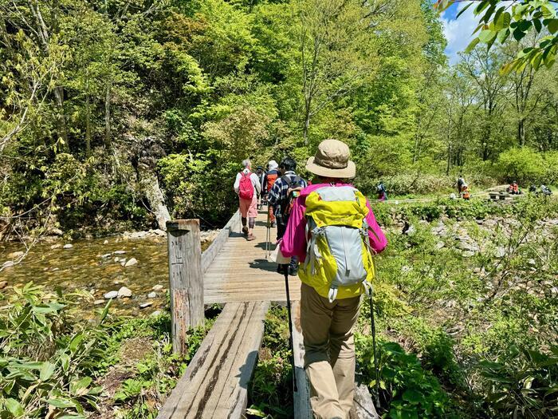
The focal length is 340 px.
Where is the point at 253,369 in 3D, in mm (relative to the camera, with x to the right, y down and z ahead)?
(-271, 1666, 3506)

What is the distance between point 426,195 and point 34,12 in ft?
76.9

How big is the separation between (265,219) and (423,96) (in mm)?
20989

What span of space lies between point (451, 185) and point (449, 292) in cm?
2209

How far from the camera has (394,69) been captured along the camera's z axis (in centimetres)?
2547

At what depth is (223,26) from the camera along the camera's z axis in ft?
60.3

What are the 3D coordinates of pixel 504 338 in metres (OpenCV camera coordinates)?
(2.67, 1.53, 3.97)

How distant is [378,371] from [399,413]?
14.7 inches

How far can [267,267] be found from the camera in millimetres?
6820

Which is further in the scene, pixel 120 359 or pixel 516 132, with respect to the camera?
pixel 516 132

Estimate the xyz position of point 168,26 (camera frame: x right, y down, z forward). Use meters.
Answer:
(-6.24, -10.31, 18.95)

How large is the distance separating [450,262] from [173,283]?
5032 mm

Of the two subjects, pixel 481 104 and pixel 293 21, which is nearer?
pixel 293 21

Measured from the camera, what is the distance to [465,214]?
52.7 feet

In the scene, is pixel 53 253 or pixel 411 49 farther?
pixel 411 49

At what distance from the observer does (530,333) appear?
4293 millimetres

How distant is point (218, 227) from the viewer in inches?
699

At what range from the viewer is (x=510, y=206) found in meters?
15.2

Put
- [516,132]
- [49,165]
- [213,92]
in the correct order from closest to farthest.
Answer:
[49,165] → [213,92] → [516,132]

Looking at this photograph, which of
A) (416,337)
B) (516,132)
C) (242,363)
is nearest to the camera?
(242,363)

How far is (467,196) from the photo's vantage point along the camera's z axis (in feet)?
60.4

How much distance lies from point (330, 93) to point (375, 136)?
4.67 m

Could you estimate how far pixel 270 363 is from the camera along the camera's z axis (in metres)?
3.90
